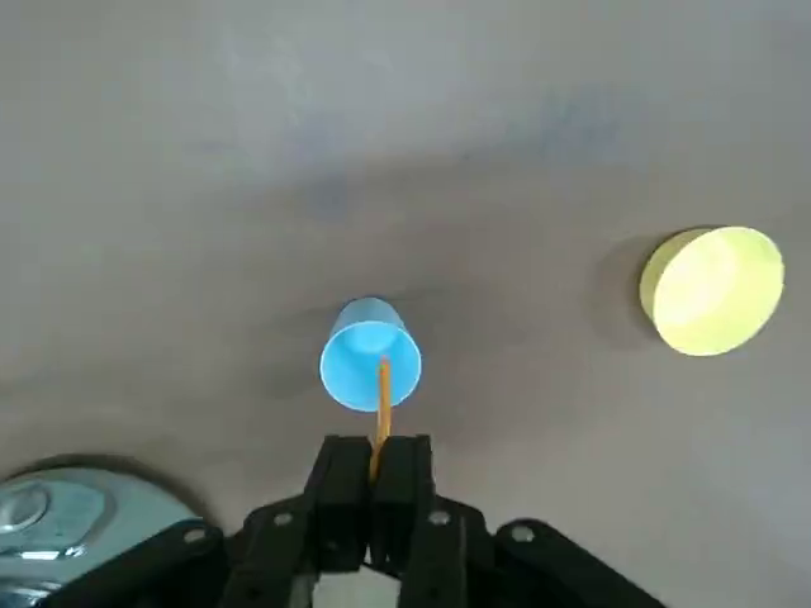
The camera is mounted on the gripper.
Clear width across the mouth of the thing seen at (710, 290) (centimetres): 11
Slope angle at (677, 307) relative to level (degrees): 13
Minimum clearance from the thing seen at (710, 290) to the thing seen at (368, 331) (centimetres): 21
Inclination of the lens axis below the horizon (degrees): 69
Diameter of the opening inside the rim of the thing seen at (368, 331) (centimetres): 7
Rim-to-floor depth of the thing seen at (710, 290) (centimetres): 4
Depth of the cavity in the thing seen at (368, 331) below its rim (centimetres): 8
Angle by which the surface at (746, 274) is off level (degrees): 65
